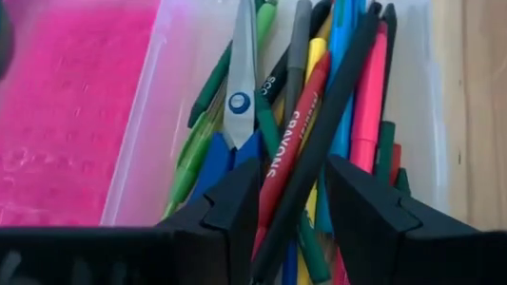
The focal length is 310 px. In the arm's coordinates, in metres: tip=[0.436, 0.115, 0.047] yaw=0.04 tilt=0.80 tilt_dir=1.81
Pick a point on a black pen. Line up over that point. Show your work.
Black pen: at (349, 85)
Spot straight below the gripper: (298, 180)
Error right in the image ≈ 0.025 m
Error up in the image ≈ 0.041 m
Image right, in the arm's axes = (cos(yaw), sin(yaw)) = (cos(0.04), sin(0.04)) = (0.999, 0.040)
Image up, in the arm's axes = (-sin(yaw), cos(yaw)) = (-0.040, 0.999)
Move = error right · image right + error up · image up = 0.025 · (0.999, 0.040) + 0.041 · (-0.040, 0.999) = (0.023, 0.042) m
Goal = tip + move = (0.436, 0.115) + (0.023, 0.042) = (0.459, 0.157) m
Length of the move = √(0.023² + 0.042²) = 0.048 m
Lined up before moving (within 0.02 m)? 0.048 ≥ 0.02, so no
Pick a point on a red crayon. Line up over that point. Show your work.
Red crayon: at (286, 148)
Spot straight below the gripper: (298, 180)
Error right in the image ≈ -0.004 m
Error up in the image ≈ 0.013 m
Image right, in the arm's axes = (cos(yaw), sin(yaw)) = (cos(0.04), sin(0.04)) = (0.999, 0.040)
Image up, in the arm's axes = (-sin(yaw), cos(yaw)) = (-0.040, 0.999)
Move = error right · image right + error up · image up = -0.004 · (0.999, 0.040) + 0.013 · (-0.040, 0.999) = (-0.005, 0.013) m
Goal = tip + move = (0.436, 0.115) + (-0.005, 0.013) = (0.431, 0.128) m
Length of the move = √((-0.005)² + 0.013²) = 0.014 m
Lined up before moving (within 0.02 m)? 0.014 < 0.02, so yes
